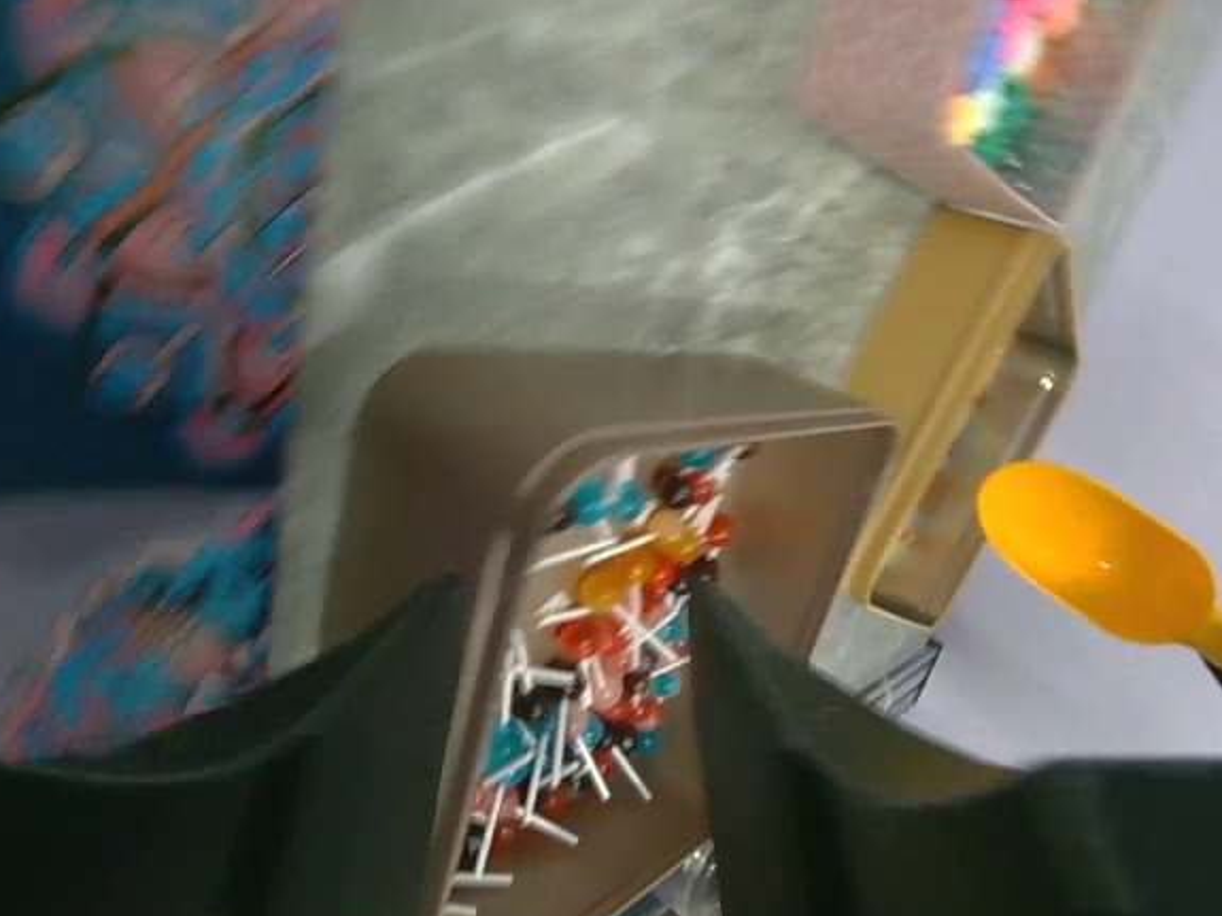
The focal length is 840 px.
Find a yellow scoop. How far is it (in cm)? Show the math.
Location: (1106, 557)
Endpoints: (1113, 633), (1178, 533)
Size in pixels = √((1178 - 1113)² + (633 - 533)²) = 119 px
True size ≈ 5.5 cm
Distance from the camera = focal length × true size / size in pixels = 840 × 5.5 / 119 = 38.8 cm
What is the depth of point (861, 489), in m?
0.305
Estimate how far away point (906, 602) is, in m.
0.511
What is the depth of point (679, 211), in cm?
24.3
